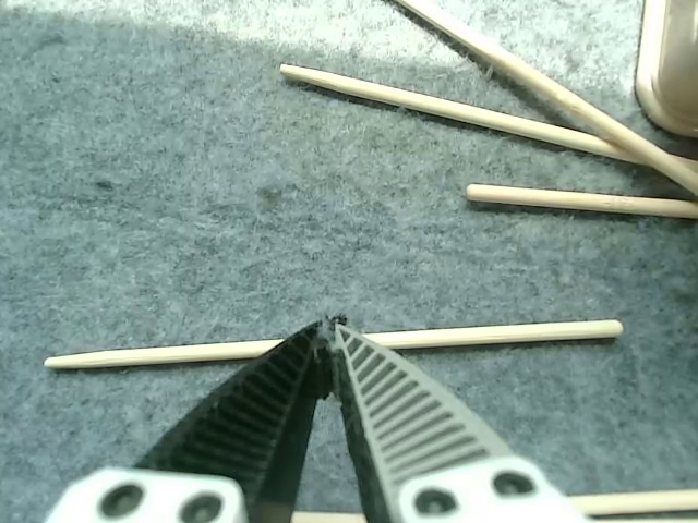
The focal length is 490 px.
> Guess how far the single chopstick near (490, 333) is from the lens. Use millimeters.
161 mm
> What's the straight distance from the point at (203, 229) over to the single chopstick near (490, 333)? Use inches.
4.2 in
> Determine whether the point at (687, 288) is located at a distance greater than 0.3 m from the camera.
no
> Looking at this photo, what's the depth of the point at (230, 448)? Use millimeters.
84 mm
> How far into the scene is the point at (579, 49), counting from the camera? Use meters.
0.178 m
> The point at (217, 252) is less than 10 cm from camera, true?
no
